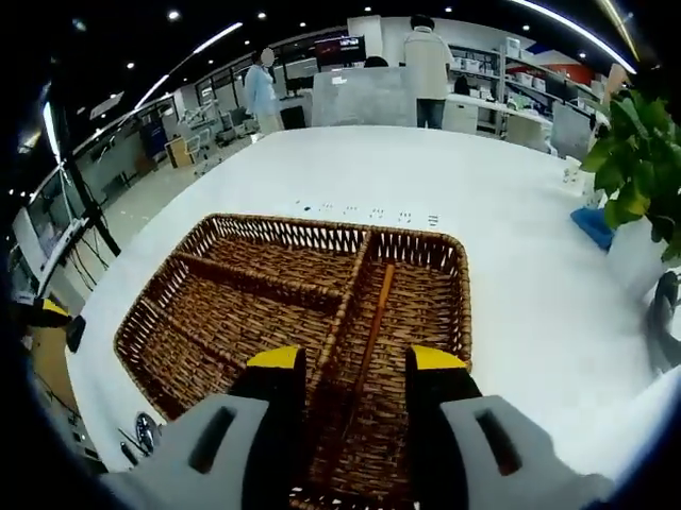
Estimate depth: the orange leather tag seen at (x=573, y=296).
not in the image
